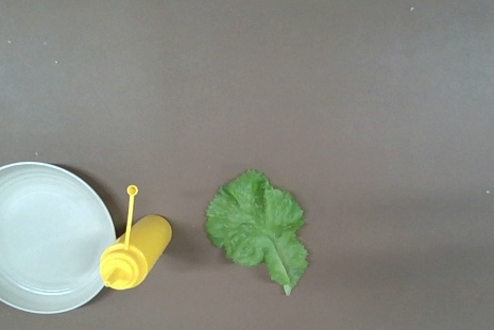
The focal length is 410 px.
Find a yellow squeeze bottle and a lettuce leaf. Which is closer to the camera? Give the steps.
Yellow squeeze bottle: pixel (131, 259), depth ≈ 39.3 cm
Lettuce leaf: pixel (255, 217), depth ≈ 52.6 cm
Compare the depths: 39.3 < 52.6
Closer: yellow squeeze bottle
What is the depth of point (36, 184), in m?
0.517
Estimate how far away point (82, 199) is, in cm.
52.0
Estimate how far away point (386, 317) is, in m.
0.568
